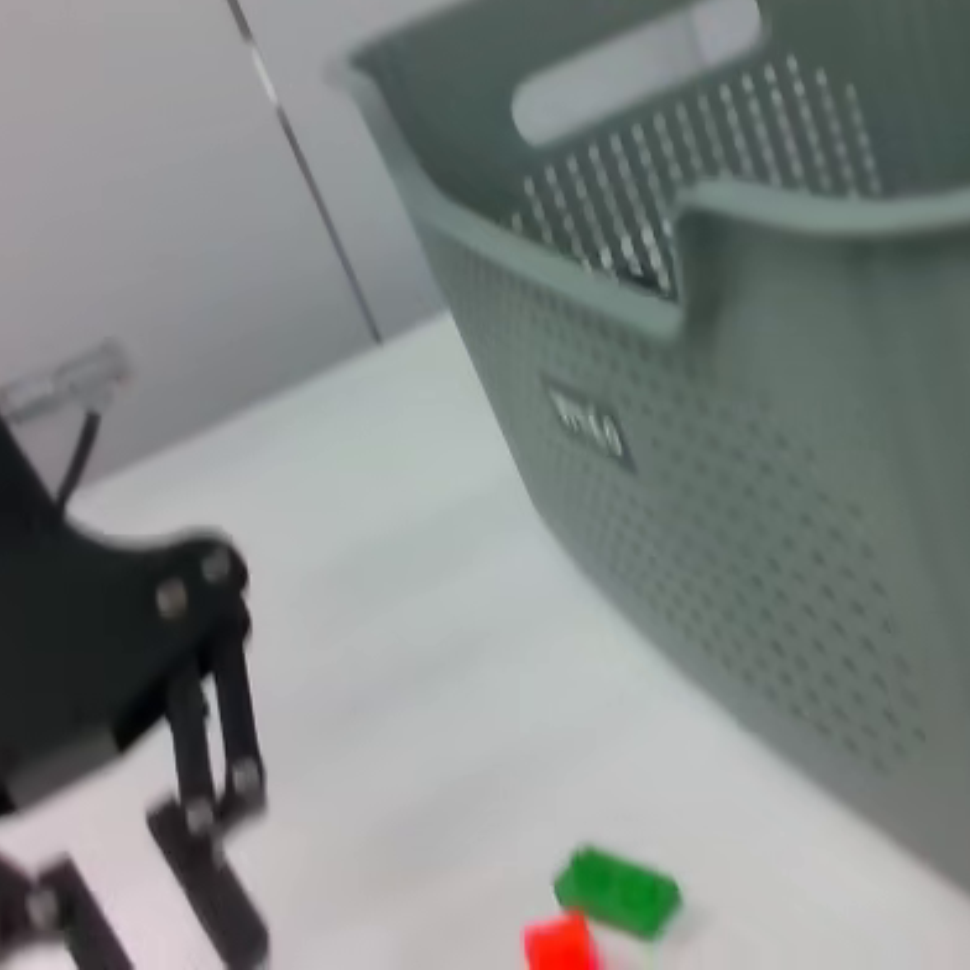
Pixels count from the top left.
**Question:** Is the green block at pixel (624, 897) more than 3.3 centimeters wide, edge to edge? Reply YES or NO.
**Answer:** NO

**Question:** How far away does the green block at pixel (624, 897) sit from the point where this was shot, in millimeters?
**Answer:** 385

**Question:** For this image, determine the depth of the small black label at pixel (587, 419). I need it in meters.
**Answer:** 0.417

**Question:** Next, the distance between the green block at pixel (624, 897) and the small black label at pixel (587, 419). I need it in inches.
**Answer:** 5.0

